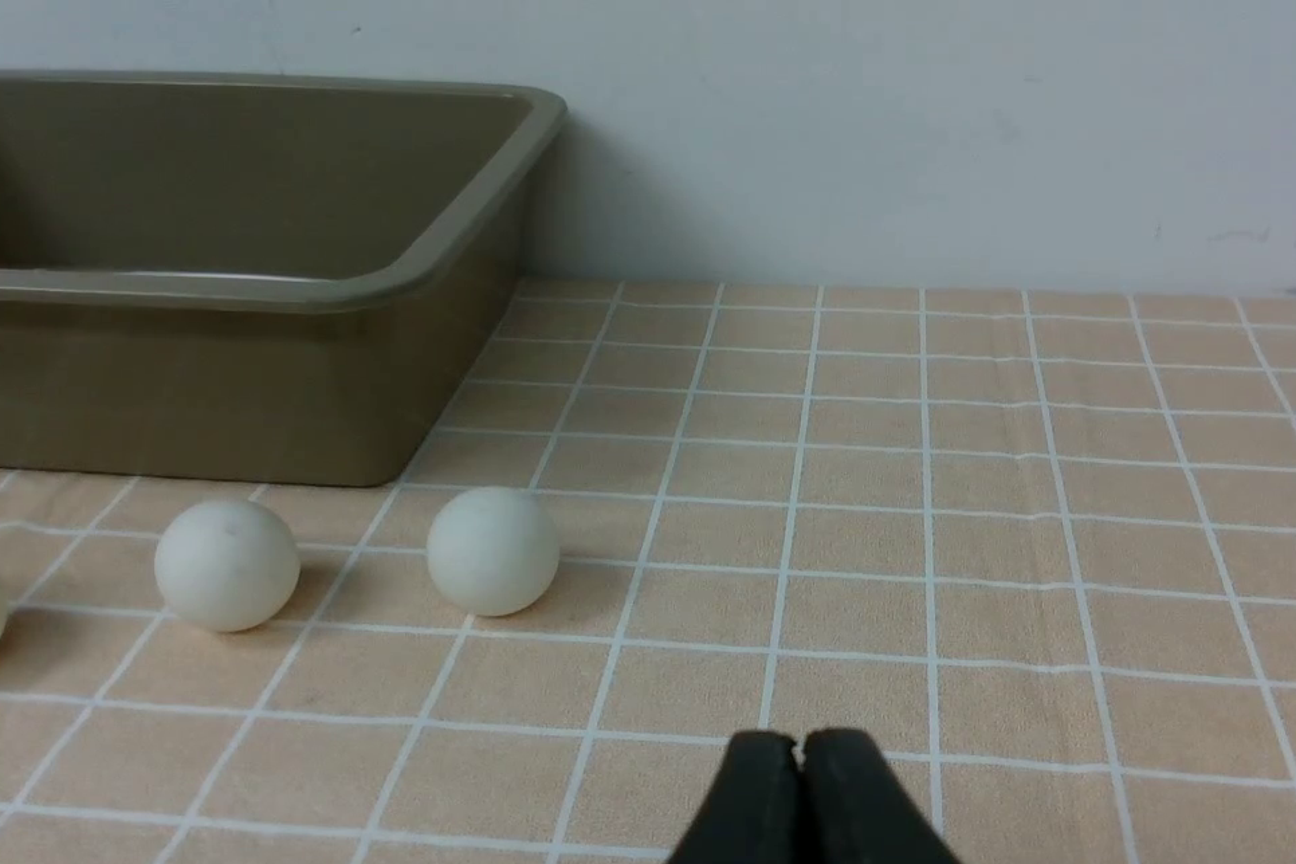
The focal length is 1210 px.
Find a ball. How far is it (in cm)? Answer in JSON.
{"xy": [493, 548], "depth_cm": 36.3}
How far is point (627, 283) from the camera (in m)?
0.596
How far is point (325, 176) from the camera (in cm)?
56.5
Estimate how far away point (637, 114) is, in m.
0.560
